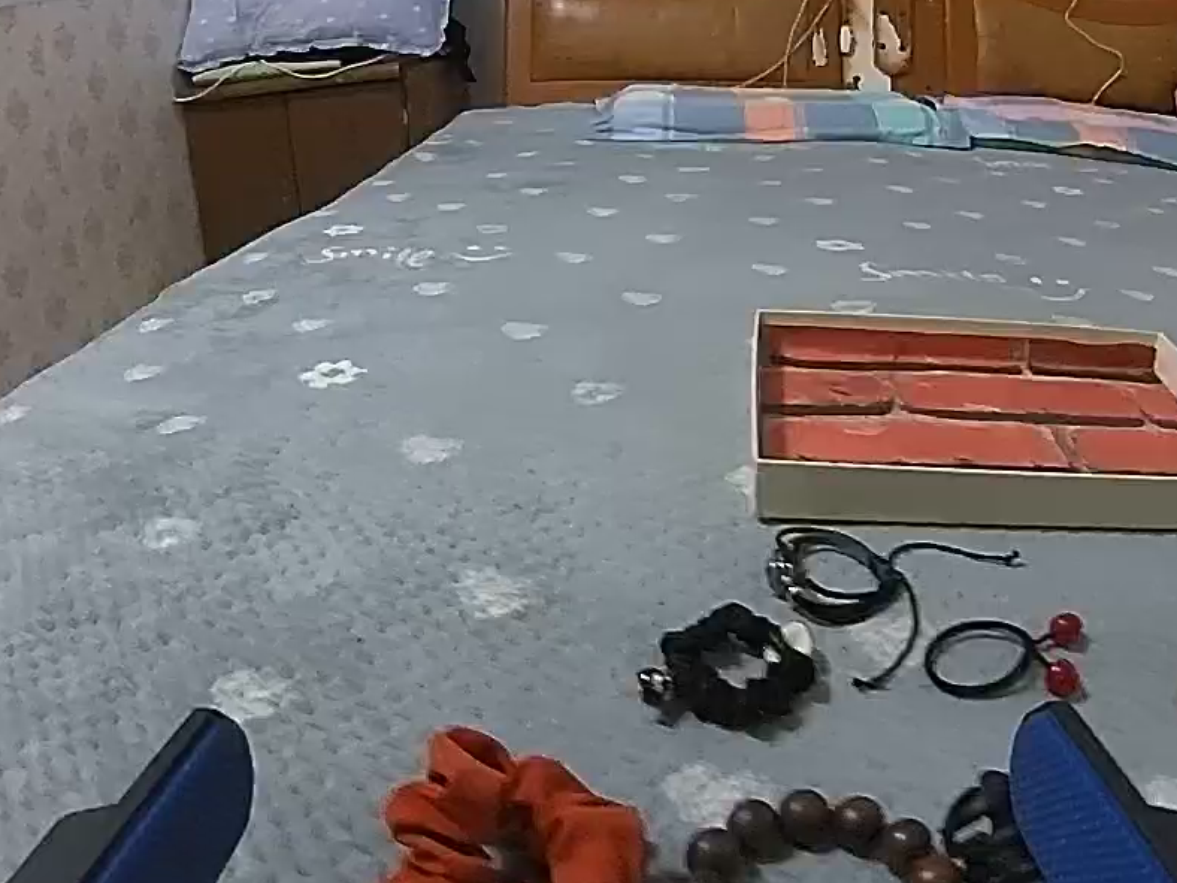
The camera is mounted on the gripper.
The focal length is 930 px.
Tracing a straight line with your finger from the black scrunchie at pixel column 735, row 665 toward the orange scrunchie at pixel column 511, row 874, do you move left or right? Left
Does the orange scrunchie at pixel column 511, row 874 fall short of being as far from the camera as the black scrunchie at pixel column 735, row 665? Yes
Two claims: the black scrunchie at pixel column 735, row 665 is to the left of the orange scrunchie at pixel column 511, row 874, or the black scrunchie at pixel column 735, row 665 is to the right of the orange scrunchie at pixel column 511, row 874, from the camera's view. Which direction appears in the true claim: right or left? Right
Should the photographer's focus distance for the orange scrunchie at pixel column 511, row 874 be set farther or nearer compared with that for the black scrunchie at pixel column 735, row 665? Nearer
